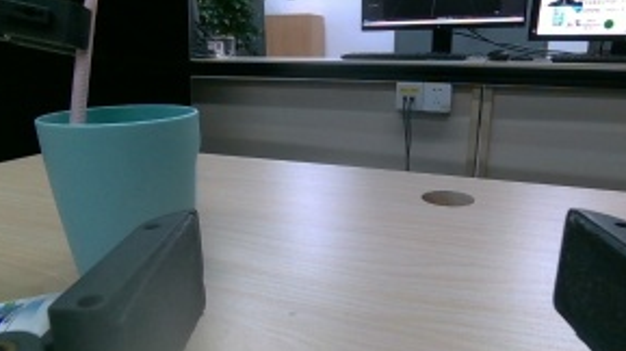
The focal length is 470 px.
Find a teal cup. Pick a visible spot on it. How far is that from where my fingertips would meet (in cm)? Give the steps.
Where the fingertips would meet: pixel (376, 232), depth ≈ 11.2 cm
Teal cup: pixel (122, 157), depth ≈ 23.4 cm
Forward = object depth − fingertip depth = 23.4 − 11.2 = 12.2 cm
Right of the fingertips ≈ -11.7 cm
Down from the fingertips ≈ -3.1 cm
Distance = √(forward² + right² + down²) = √(12.2² + (-11.7)² + (-3.1)²) = 17.2 cm
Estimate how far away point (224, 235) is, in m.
0.360
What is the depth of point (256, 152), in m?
1.704
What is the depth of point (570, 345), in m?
0.225
